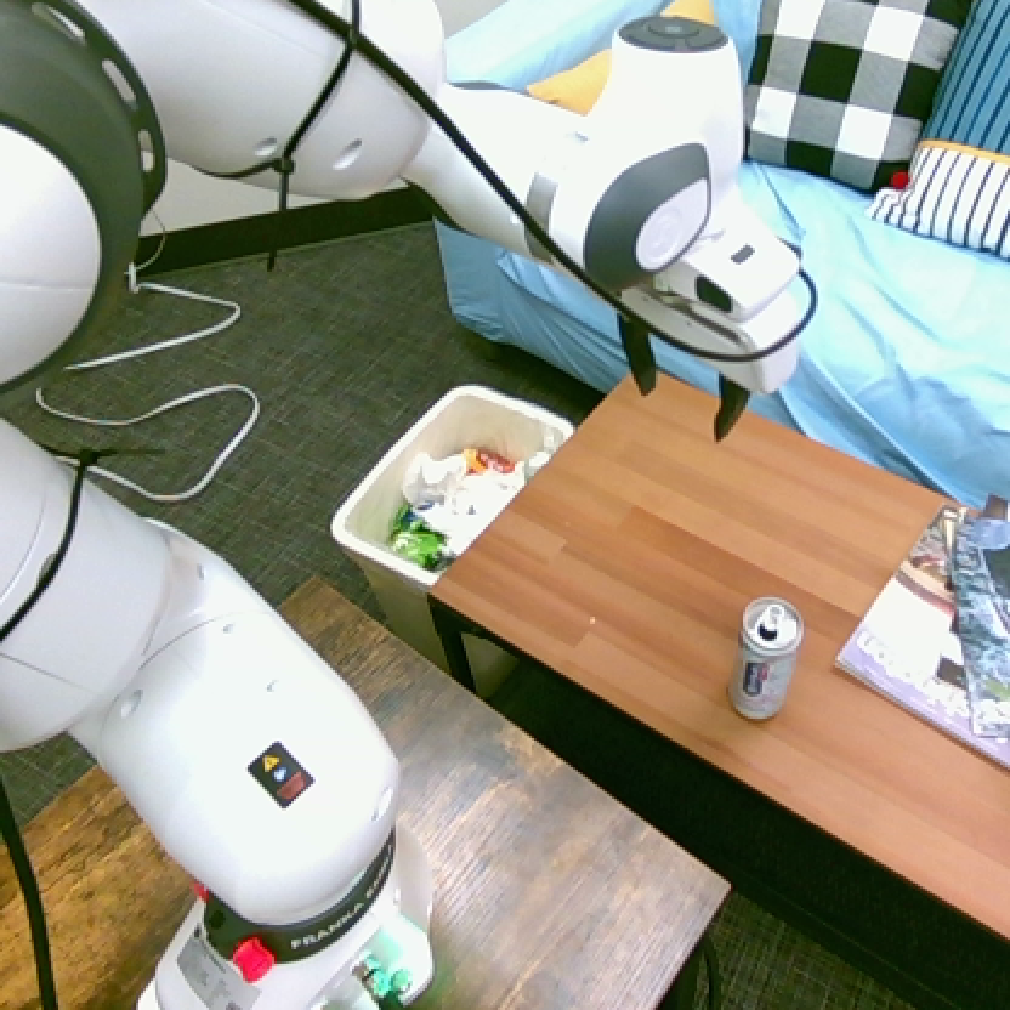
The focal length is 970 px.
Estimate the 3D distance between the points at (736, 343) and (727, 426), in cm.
11.0
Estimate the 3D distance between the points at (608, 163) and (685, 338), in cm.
22.4
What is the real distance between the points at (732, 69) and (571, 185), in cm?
12.9
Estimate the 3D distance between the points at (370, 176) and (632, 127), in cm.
22.1
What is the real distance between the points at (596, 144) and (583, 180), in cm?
2.5
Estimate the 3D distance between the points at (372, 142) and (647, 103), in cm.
24.2
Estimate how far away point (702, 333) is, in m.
0.732
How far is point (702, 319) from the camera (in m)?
0.722
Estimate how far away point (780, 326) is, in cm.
68.2
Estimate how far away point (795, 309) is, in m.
0.689
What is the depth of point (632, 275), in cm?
58.0
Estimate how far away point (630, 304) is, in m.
0.783
